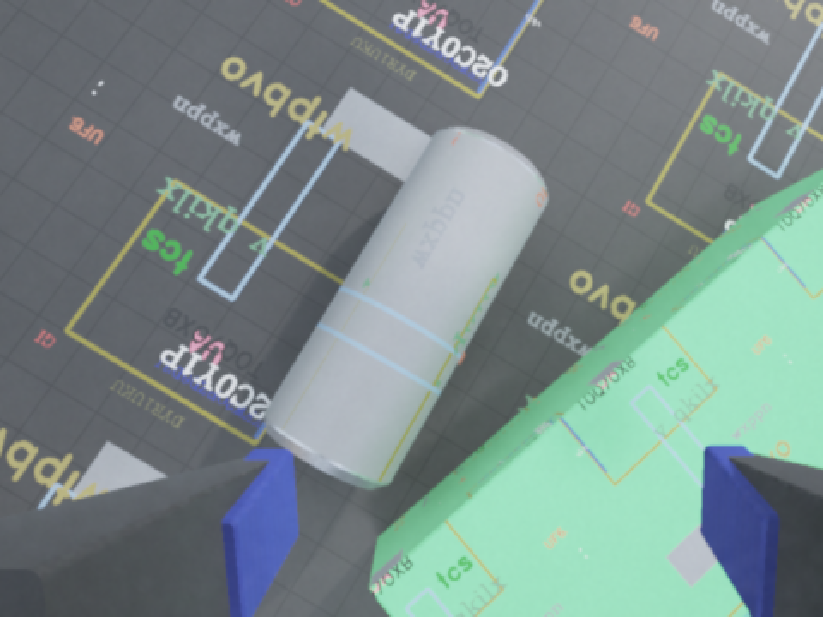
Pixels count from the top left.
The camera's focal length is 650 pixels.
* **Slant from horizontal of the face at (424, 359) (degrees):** 34
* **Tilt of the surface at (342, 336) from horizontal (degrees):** 33
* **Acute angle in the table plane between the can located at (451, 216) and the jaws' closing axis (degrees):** 60
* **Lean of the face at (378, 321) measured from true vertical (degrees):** 77
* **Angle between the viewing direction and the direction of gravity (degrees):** 7
